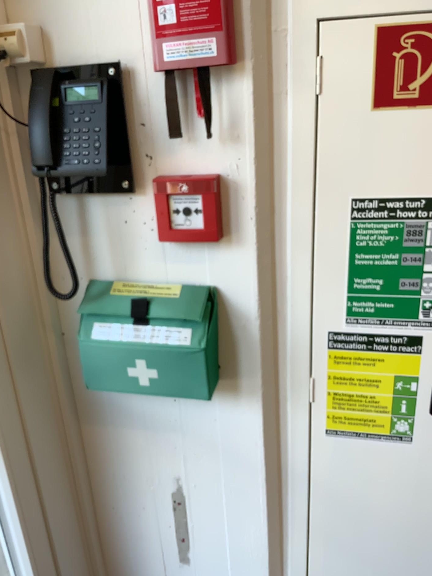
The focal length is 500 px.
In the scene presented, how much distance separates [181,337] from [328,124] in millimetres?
524

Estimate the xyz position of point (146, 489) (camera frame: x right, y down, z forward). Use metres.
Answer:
(-0.19, 0.56, 1.38)

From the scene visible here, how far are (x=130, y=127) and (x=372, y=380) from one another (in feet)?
2.54

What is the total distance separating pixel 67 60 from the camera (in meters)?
1.00

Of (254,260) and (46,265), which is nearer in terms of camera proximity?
(254,260)

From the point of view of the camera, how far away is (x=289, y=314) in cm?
113

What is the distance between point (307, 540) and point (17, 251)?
1.06m

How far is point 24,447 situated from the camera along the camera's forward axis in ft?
3.81

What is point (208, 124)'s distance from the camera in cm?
98

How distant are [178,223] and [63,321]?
0.41 m

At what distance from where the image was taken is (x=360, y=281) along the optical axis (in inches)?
42.1

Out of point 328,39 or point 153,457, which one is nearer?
point 328,39

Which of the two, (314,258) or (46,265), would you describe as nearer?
(314,258)

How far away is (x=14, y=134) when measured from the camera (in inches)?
41.1

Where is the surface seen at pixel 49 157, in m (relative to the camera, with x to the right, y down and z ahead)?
(-0.33, -0.26, 0.99)

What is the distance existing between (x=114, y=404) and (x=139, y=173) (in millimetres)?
604

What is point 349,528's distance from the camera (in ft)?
4.32

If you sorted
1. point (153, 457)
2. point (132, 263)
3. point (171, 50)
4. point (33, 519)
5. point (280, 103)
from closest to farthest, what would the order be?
point (171, 50)
point (280, 103)
point (132, 263)
point (33, 519)
point (153, 457)

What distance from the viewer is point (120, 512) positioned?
1.44 meters

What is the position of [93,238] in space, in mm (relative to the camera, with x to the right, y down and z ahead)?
(-278, -114, 1132)

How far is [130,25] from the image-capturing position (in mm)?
949

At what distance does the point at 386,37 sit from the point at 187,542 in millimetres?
1346

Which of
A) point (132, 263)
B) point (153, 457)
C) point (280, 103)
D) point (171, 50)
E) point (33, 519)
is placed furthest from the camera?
point (153, 457)
